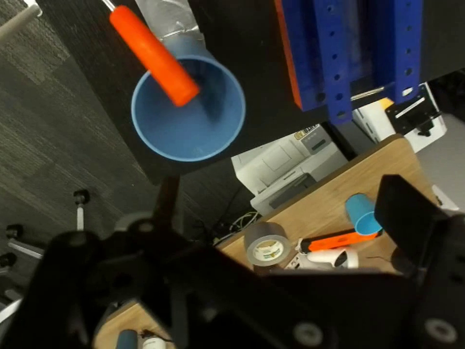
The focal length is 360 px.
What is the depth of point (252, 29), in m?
0.386
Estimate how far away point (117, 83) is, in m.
0.400
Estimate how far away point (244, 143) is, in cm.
47.2
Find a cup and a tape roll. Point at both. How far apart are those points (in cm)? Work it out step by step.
Cup: pixel (359, 204), depth ≈ 88.3 cm
Tape roll: pixel (266, 243), depth ≈ 92.9 cm
Offset across the image ≈ 24.8 cm
Depth offset = 92.9 - 88.3 = 4.6 cm
Distance = √(offset across the image² + depth offset²) = √(24.8² + 4.6²) = 25.2 cm
